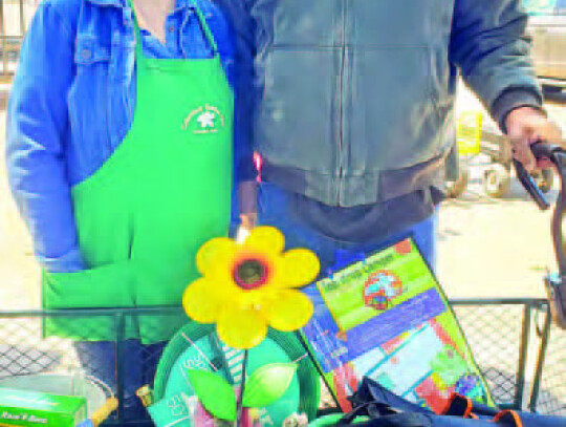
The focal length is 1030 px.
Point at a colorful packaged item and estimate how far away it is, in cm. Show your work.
Pixel: (391, 332)
Edges: (320, 281), (492, 401)
Apparent size = √((492 - 320)² + (401 - 281)²) = 210 px
True size ≈ 40.9 cm
Distance from the camera = focal length × true size / apparent size = 1030 × 40.9 / 210 = 200.6 cm
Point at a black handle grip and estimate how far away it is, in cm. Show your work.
Pixel: (530, 186)
Edges: (513, 159), (546, 209)
Apparent size = √((546 - 513)² + (209 - 159)²) = 60 px
True size ≈ 11.3 cm
Distance from the camera = focal length × true size / apparent size = 1030 × 11.3 / 60 = 194.0 cm
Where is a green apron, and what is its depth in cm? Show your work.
Pixel: (153, 200)
Edges: (96, 339), (210, 30)
Apparent size = √((210 - 96)² + (339 - 30)²) = 329 px
True size ≈ 69.5 cm
Distance from the camera = focal length × true size / apparent size = 1030 × 69.5 / 329 = 217.6 cm
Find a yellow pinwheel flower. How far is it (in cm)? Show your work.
Pixel: (251, 286)
Edges: (183, 305), (319, 268)
Apparent size = √((319 - 183)² + (305 - 268)²) = 141 px
True size ≈ 25.1 cm
Distance from the camera = focal length × true size / apparent size = 1030 × 25.1 / 141 = 183.4 cm
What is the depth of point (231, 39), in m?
2.296
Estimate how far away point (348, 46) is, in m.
2.148
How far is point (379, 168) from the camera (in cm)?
221.5
